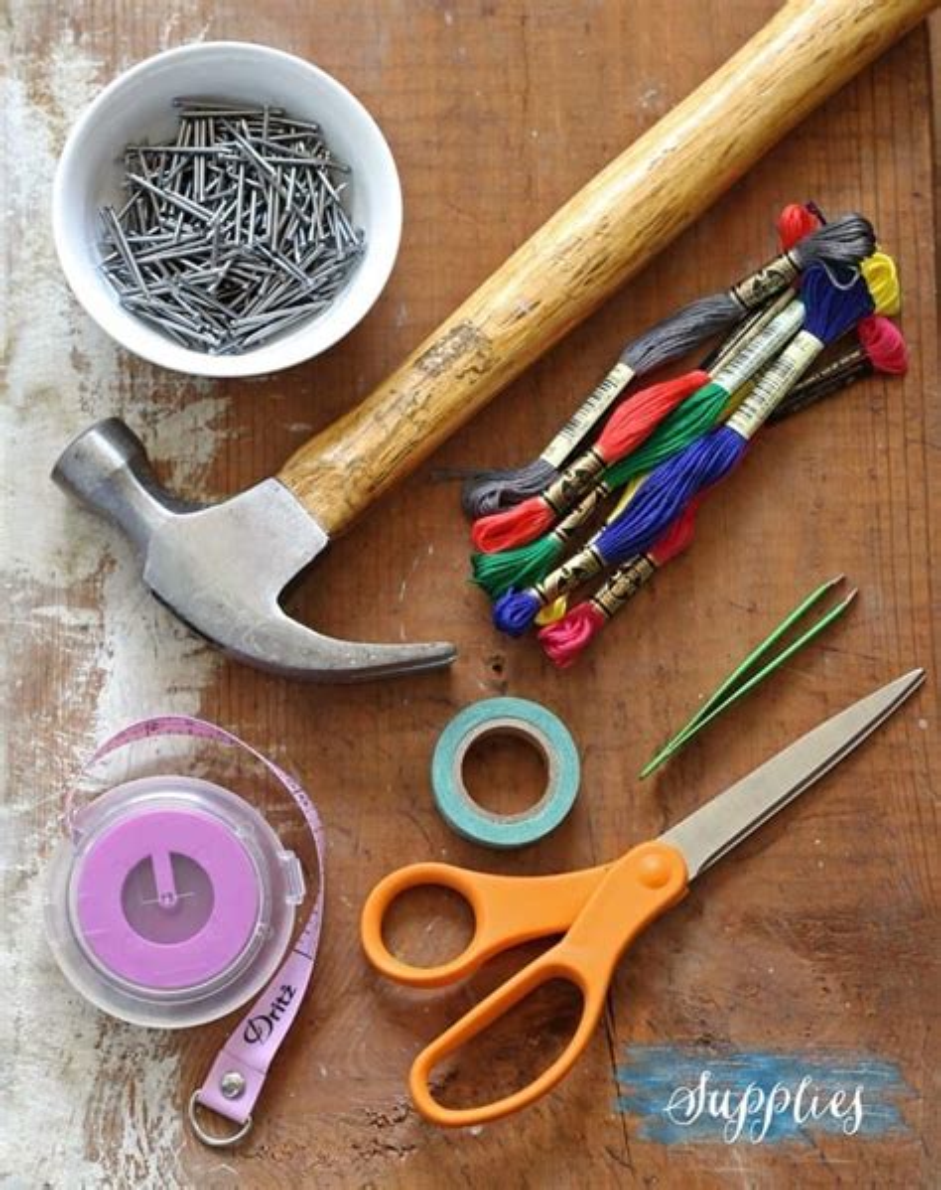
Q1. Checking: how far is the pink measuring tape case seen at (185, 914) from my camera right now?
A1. 88.4 centimeters.

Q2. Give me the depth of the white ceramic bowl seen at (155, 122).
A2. 87.9 centimeters.

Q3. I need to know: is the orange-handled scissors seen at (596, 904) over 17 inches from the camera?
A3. Yes.

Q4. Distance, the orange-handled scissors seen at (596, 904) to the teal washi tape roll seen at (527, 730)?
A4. 6.0 centimeters.

